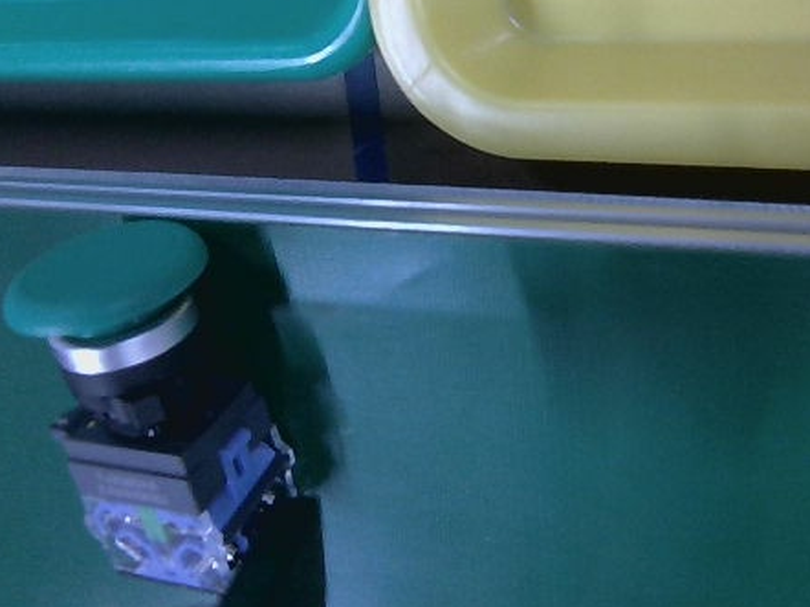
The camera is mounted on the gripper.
The object referred to as the green-capped button is roughly 4.5cm long.
The green-capped button sits 18.4cm from the camera.
